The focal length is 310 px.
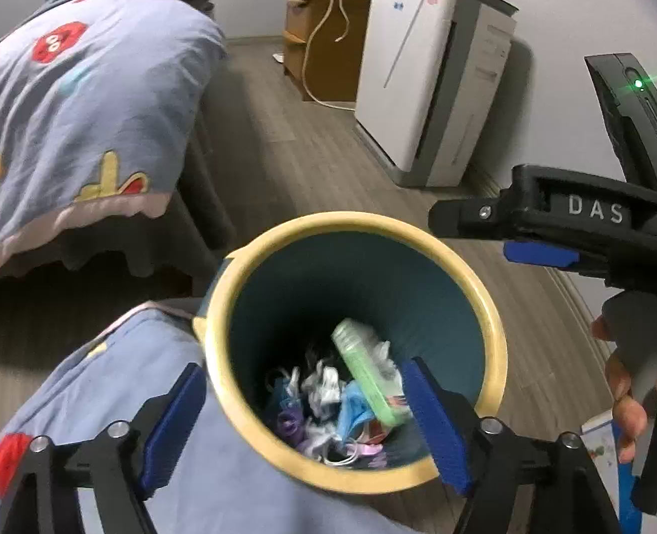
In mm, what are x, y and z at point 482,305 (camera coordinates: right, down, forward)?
(149, 35, 269)

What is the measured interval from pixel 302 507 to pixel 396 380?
9.59 inches

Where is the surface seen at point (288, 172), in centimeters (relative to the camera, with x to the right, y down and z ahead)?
(-10.8, -26.2, 81.7)

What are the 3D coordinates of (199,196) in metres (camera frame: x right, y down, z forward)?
(-0.185, -0.104, 0.409)

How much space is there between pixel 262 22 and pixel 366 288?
2.798 metres

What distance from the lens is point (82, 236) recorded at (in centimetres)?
33.8

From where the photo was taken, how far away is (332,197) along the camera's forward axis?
2.517 ft

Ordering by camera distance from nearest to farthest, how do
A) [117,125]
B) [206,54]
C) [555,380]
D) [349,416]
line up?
[117,125], [206,54], [349,416], [555,380]

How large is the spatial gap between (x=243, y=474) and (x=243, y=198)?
0.652 meters

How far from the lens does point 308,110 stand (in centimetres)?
111.6

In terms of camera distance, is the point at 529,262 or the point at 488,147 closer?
the point at 529,262

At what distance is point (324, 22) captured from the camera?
903mm

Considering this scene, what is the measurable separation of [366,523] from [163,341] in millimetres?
223

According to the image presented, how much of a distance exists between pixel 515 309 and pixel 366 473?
0.603m

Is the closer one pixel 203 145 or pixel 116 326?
pixel 116 326

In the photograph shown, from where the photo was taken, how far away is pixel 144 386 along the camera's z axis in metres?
0.203

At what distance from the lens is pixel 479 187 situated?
86.1 cm

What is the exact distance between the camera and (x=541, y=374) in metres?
0.514

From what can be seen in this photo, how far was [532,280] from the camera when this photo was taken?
684 millimetres

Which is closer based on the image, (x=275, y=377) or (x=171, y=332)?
(x=171, y=332)

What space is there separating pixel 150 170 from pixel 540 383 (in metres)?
0.728

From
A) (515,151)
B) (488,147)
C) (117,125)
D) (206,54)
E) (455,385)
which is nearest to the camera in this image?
(117,125)

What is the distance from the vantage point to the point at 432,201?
0.820 meters
